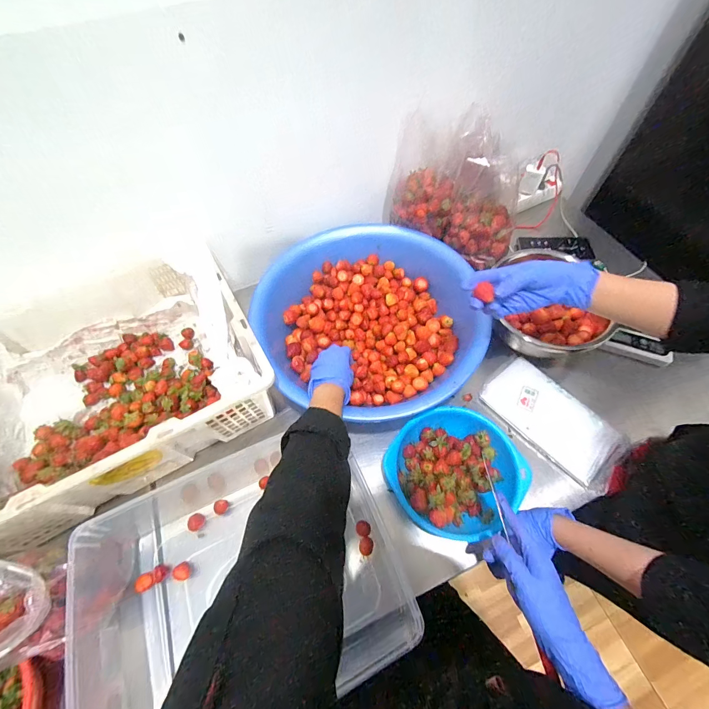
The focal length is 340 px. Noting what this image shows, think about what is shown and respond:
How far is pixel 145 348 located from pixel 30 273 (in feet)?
0.68

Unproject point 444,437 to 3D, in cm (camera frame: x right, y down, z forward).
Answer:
(15.0, 13.6, 55.9)

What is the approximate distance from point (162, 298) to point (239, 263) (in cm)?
17.1

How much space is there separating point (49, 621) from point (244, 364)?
368mm

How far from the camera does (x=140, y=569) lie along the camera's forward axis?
521mm

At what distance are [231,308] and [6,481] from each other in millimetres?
438

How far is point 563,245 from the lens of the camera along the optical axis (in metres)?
0.76

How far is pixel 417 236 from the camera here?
0.68 metres

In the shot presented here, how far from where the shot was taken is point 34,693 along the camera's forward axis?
0.43 meters

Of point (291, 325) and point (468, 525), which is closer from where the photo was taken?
point (468, 525)

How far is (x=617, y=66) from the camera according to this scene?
2.169 ft

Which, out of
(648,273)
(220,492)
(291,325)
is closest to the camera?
(220,492)

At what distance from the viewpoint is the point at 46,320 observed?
0.61m

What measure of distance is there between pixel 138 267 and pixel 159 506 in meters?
0.42

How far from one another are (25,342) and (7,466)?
0.21 m

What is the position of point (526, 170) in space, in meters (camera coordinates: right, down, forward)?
(0.416, -0.445, 0.798)

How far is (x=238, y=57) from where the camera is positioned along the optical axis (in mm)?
690

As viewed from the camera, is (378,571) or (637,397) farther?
(637,397)

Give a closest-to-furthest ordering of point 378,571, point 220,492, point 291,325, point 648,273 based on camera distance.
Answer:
1. point 378,571
2. point 220,492
3. point 291,325
4. point 648,273

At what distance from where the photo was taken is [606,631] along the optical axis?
1063 mm

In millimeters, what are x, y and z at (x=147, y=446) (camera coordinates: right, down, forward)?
(-268, 119, 455)

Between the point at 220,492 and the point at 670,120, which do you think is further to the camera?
the point at 670,120

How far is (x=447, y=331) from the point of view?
646mm
